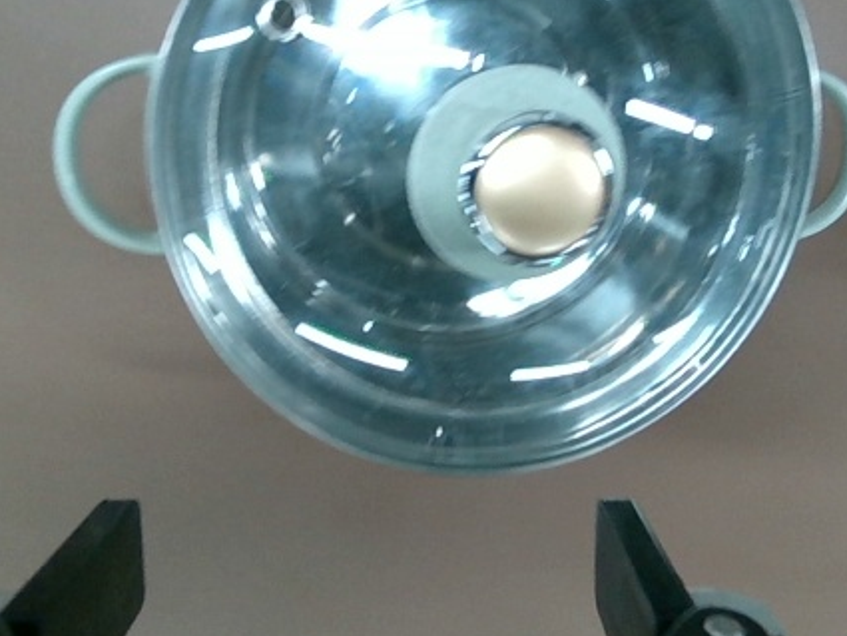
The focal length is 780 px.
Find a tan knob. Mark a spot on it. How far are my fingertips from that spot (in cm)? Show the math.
Where the fingertips would meet: pixel (370, 516), depth ≈ 16.4 cm
Tan knob: pixel (539, 184), depth ≈ 22.1 cm
Ahead = object depth - fingertip depth = 22.1 - 16.4 = 5.7 cm
Right of the fingertips ≈ 4.5 cm
Down from the fingertips ≈ -7.4 cm
Distance = √(ahead² + right² + down²) = √(5.7² + 4.5² + (-7.4)²) = 10.4 cm
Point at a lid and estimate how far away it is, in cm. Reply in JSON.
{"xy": [481, 136], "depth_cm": 23.0}
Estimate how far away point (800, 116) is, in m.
0.291
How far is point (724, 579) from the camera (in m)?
0.490
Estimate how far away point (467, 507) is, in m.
0.454
